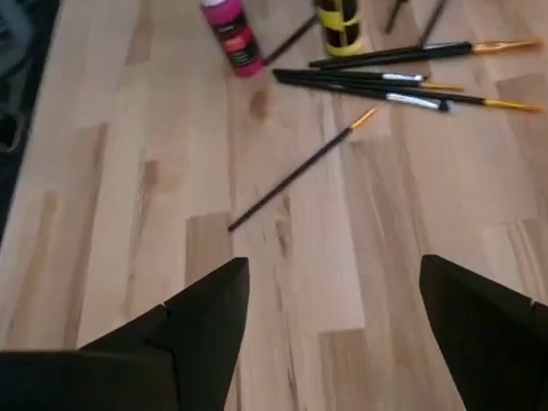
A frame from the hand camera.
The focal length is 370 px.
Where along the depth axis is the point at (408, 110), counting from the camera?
29.5 centimetres
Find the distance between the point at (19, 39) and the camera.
116.5 centimetres
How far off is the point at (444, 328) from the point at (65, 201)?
35.9 centimetres
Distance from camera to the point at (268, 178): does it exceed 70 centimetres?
no
